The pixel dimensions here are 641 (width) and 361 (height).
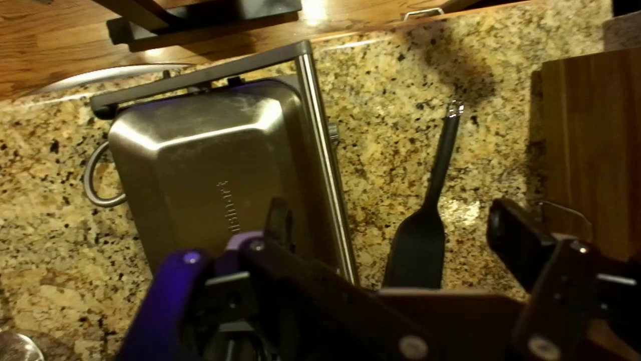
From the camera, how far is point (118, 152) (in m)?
0.41

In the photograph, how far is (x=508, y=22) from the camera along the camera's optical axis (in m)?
0.57

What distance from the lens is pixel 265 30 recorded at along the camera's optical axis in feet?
4.51

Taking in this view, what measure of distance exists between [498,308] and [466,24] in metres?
0.58

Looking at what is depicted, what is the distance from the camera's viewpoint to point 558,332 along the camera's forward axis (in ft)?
0.24

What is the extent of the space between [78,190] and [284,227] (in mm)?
542

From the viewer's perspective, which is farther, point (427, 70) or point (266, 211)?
point (427, 70)

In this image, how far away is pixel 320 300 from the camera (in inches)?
3.34

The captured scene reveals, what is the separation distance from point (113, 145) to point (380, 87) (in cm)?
37.4

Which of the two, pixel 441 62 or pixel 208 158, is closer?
pixel 208 158

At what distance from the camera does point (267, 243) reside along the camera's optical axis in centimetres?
11.7

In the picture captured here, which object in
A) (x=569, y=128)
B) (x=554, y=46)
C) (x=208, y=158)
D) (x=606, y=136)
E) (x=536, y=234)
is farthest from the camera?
(x=554, y=46)

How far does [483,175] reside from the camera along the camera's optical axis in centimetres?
61.7

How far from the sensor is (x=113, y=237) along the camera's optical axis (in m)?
0.56

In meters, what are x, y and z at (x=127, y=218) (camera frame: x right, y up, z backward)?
(-0.298, -0.057, -0.561)

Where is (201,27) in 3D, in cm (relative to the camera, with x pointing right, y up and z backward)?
(-43.6, 55.2, -132.2)

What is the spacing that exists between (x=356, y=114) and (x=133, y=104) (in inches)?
12.19

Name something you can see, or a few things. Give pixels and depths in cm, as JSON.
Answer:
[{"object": "black spatula", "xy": [420, 240], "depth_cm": 60.9}]
